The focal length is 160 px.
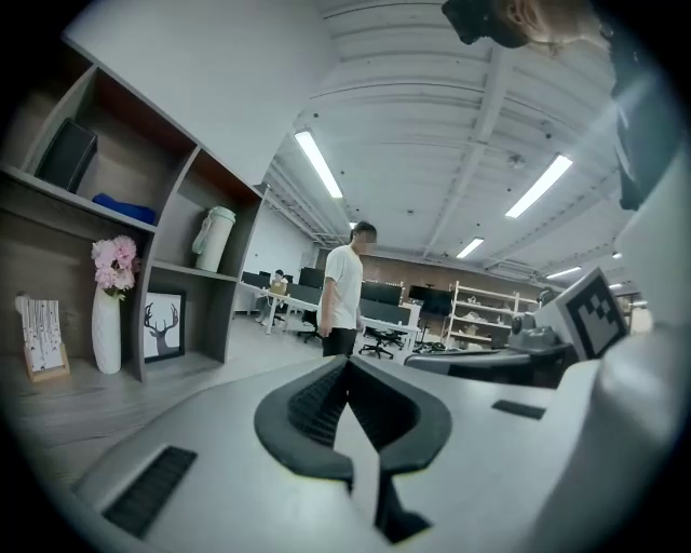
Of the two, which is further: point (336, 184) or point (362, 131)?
point (336, 184)

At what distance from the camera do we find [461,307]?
404.7cm

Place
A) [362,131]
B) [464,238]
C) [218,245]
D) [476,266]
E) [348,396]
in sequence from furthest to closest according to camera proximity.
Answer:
[476,266]
[464,238]
[362,131]
[218,245]
[348,396]

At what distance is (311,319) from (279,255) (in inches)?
85.01

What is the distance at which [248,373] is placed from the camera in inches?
16.29

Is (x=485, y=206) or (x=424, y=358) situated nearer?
(x=424, y=358)

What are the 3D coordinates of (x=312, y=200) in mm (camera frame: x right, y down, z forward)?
(-683, -1663, 3347)

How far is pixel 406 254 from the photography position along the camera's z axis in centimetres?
486.7

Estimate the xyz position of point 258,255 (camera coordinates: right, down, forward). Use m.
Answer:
(-2.048, -0.498, 3.646)

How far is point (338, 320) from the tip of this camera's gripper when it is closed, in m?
1.091

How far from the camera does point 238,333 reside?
2329 millimetres

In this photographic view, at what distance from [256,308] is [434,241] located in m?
4.472

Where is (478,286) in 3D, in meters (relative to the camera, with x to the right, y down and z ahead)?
(4.191, 0.332, 4.210)

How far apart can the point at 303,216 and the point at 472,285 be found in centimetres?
537.9

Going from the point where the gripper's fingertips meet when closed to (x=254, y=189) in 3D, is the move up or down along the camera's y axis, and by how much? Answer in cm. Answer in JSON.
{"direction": "up", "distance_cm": 31.7}

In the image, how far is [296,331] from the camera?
3.402 meters

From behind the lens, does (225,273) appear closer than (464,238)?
Yes

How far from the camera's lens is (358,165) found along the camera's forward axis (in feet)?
7.137

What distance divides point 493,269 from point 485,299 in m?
0.994

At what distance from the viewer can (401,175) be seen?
217.2cm

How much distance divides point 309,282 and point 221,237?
235.6cm

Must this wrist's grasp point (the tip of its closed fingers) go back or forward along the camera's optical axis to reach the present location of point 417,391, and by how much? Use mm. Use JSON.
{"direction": "back", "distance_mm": 55}

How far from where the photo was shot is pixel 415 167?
195.2 cm

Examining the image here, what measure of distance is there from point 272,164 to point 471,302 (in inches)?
226.54

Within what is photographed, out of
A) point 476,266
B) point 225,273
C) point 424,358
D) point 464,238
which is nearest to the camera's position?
point 424,358

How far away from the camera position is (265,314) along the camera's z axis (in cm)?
326.1

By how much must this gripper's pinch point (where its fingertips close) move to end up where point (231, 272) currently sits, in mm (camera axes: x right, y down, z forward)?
(-356, -64, 338)
